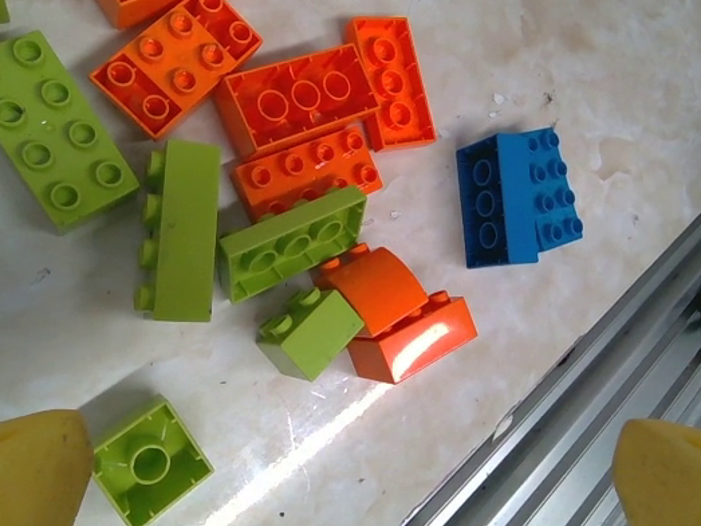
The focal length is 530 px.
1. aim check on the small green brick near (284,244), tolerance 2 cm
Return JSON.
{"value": false}
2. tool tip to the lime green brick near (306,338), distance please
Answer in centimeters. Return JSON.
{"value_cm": 10.6}
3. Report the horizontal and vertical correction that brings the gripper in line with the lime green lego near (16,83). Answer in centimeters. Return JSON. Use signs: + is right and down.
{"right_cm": -11.4, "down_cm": -4.5}
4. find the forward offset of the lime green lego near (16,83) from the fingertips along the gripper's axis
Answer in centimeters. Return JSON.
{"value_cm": 11.3}
